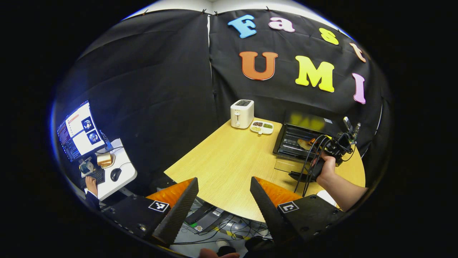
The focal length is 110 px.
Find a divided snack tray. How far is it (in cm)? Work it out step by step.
Pixel: (262, 127)
Opposite edges: (250, 125), (273, 130)
Apparent size = √((273 - 250)² + (130 - 125)²) = 24 px
True size ≈ 16.2 cm
Depth = focal length × true size / apparent size = 110 × 16.2 / 24 = 74.2 cm
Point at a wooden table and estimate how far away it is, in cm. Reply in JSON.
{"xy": [222, 157], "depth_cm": 52.9}
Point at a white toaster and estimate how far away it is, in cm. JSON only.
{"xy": [242, 113], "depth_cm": 70.8}
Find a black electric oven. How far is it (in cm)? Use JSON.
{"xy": [307, 123], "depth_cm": 44.1}
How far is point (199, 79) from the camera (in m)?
0.829
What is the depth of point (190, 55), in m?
0.665
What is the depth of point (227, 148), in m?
0.590
